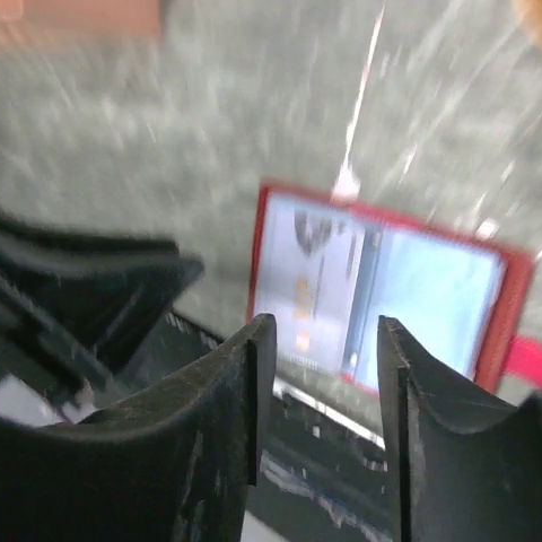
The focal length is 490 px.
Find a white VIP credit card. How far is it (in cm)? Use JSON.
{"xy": [311, 245], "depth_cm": 27.2}
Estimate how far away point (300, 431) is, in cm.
32.2
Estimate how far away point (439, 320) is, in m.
0.246
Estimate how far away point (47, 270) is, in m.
0.207
